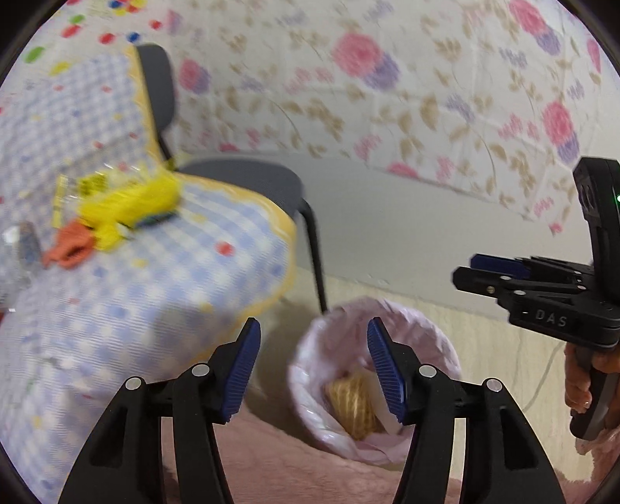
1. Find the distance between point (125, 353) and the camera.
That's 14.5cm.
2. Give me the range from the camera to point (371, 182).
Approximately 57.0cm.
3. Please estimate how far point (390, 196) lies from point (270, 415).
Just about 62.1cm.
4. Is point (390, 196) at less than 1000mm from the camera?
Yep
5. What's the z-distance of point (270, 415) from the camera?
About 48.2cm.
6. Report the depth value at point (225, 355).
About 8.3cm from the camera.
